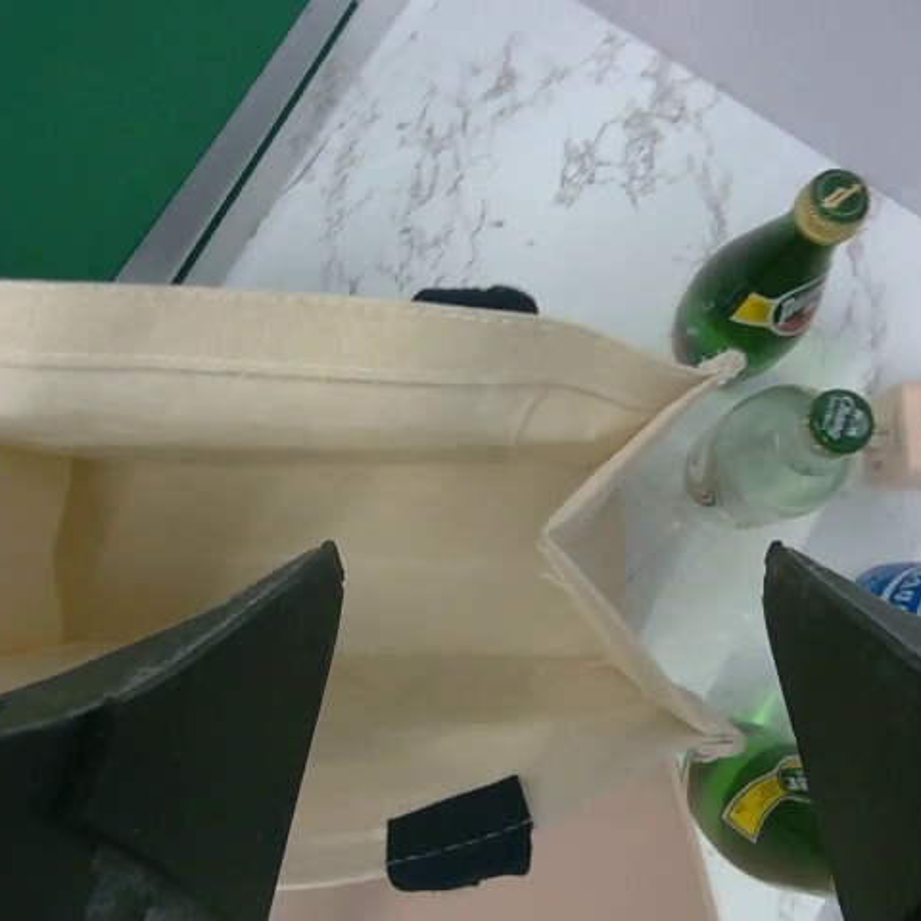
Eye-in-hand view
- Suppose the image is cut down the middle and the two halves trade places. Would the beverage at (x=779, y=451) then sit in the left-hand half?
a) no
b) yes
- b
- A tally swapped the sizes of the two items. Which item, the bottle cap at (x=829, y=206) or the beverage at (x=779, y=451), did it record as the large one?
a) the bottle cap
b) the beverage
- a
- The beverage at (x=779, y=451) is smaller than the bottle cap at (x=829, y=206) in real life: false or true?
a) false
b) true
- a
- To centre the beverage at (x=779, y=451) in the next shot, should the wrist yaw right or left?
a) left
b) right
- b
